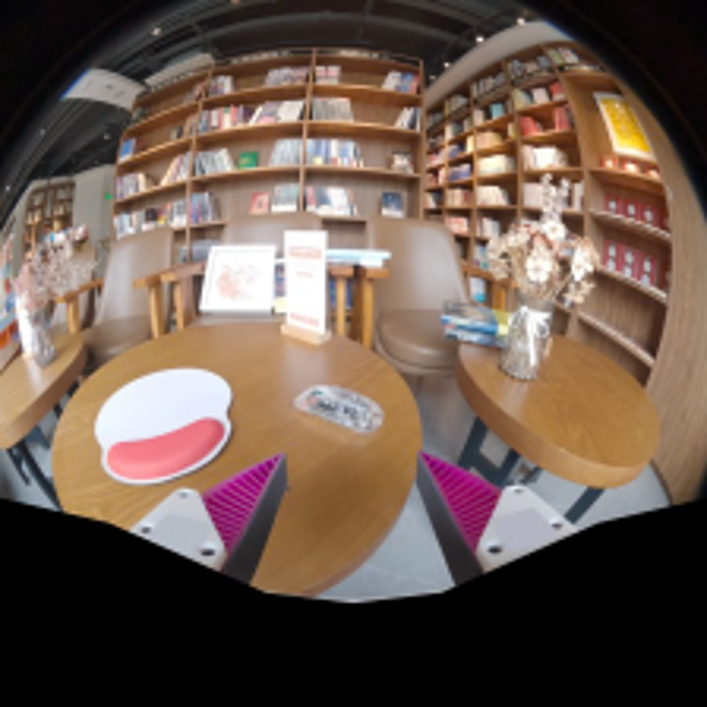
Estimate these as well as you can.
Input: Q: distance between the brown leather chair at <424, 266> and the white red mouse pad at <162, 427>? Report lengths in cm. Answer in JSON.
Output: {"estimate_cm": 116}
